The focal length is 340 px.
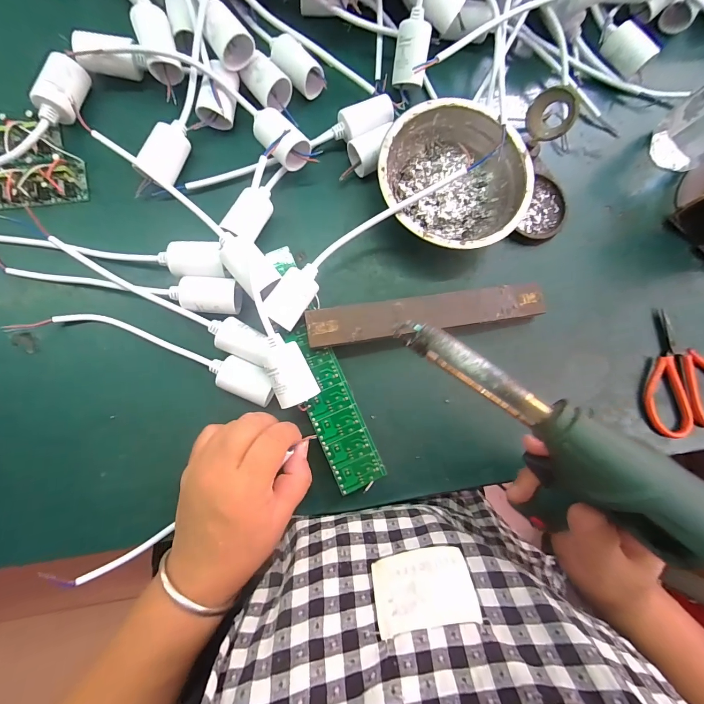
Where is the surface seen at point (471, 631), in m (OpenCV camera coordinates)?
(0.064, 0.150, 0.181)

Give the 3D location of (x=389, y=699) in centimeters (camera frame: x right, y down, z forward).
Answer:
(1.7, 16.2, 15.7)

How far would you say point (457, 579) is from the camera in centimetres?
19.9

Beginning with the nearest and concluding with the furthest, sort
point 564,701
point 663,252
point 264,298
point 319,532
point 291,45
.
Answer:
point 564,701 → point 319,532 → point 264,298 → point 291,45 → point 663,252

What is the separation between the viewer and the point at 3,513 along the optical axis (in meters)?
0.264

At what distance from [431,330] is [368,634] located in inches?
6.71

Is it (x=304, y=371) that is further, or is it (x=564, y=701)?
(x=304, y=371)

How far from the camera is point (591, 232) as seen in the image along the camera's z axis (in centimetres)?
32.6

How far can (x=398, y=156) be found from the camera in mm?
296

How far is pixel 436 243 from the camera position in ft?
0.890

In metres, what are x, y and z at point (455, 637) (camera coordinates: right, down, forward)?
(0.055, 0.151, 0.178)

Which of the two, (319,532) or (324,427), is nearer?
(319,532)

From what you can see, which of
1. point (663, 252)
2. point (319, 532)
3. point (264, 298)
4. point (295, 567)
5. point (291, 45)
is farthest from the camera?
point (663, 252)

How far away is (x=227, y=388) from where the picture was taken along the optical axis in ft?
0.860

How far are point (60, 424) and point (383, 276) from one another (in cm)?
29.2

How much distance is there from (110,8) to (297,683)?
0.537 metres

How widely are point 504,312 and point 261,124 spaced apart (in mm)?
258

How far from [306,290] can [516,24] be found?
0.321 metres

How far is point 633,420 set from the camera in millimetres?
307

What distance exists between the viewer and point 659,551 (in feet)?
0.550

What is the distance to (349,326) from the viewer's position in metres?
0.271

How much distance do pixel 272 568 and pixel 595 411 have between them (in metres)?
0.301

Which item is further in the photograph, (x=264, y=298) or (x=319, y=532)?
(x=264, y=298)
